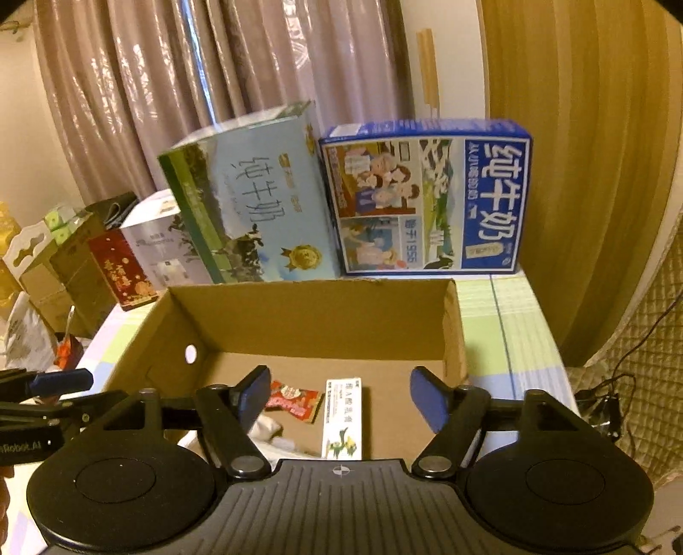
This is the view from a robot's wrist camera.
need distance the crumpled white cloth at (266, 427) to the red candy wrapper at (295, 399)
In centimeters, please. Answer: Best guess: 4.8 cm.
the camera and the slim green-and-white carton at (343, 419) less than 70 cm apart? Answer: Yes
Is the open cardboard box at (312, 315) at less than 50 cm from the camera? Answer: Yes
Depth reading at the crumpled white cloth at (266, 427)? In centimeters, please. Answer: It's roughly 32.1 cm from the lens.
